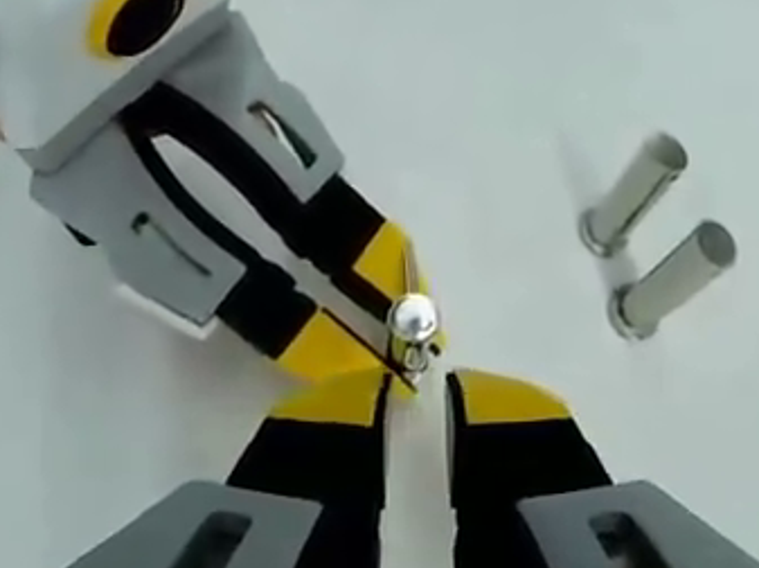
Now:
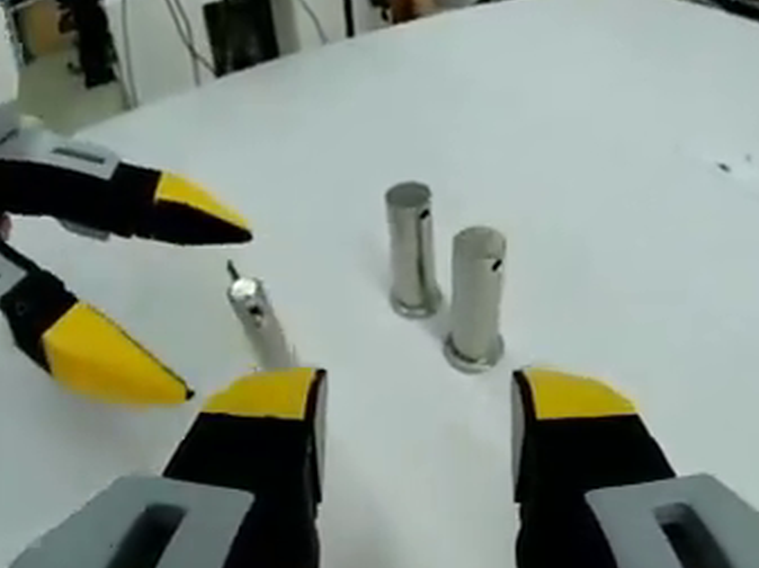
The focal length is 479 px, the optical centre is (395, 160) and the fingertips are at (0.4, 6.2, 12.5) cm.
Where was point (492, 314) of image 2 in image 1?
[673, 301]
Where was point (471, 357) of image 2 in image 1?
[629, 321]
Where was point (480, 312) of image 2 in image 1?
[665, 292]
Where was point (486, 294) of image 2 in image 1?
[683, 284]
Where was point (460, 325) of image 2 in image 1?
[641, 292]
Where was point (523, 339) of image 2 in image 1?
[682, 340]
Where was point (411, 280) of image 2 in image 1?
[616, 221]
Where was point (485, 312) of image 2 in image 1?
[669, 295]
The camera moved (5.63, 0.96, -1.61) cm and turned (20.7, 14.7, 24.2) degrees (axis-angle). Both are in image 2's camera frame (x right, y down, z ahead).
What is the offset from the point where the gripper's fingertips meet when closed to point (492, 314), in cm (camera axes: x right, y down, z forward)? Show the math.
In image 1: (673, 301)
Lens distortion: too large to triangulate
Depth by eye ≈ 17.6 cm
Right of the camera ≈ 3.7 cm
Down from the camera ≈ 6.0 cm
From the fingertips = (right, down, depth) - fingertips = (3.7, 6.0, 17.6) - (0.4, 6.2, 12.5) = (3.3, -0.2, 5.1) cm
Between the fingers? no
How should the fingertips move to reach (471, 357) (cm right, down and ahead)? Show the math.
In image 1: (629, 321)
Lens distortion: too large to triangulate
Depth by eye ≈ 18.7 cm
Right of the camera ≈ 3.2 cm
Down from the camera ≈ 8.3 cm
From the fingertips = (right, down, depth) - fingertips = (3.2, 8.3, 18.7) - (0.4, 6.2, 12.5) = (2.8, 2.1, 6.2) cm
Between the fingers? no
